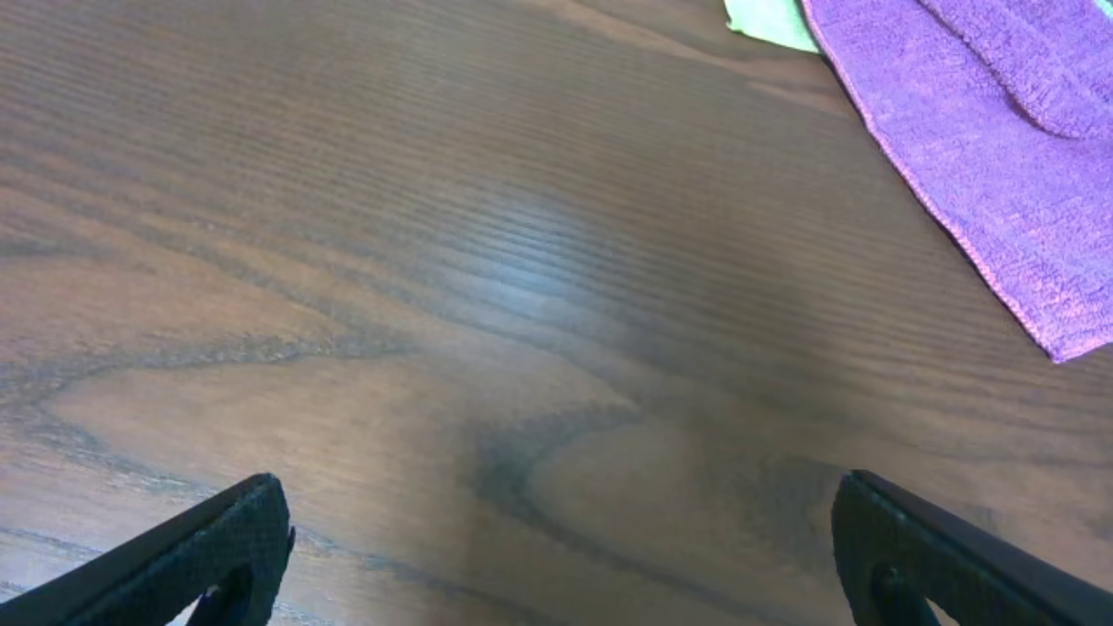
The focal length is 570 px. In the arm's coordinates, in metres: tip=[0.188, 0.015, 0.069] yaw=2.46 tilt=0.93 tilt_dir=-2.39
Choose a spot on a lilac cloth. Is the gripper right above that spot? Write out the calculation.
Lilac cloth: pixel (976, 77)
Going straight down, the gripper lands at: (501, 554)
Error right in the image ≈ 0.235 m
Error up in the image ≈ 0.234 m
Image right, in the arm's axes = (cos(yaw), sin(yaw)) = (cos(2.46), sin(2.46)) = (-0.777, 0.630)
Image up, in the arm's axes = (-sin(yaw), cos(yaw)) = (-0.630, -0.777)
Move = error right × image right + error up × image up = 0.235 × (-0.777, 0.630) + 0.234 × (-0.630, -0.777) = (-0.330, -0.034) m
Goal = tip + move = (0.188, 0.015) + (-0.330, -0.034) = (-0.142, -0.019) m
Distance to move = √((-0.330)² + (-0.034)²) = 0.332 m
Lined up (within 0.02 m)? 0.332 ≥ 0.02, so no
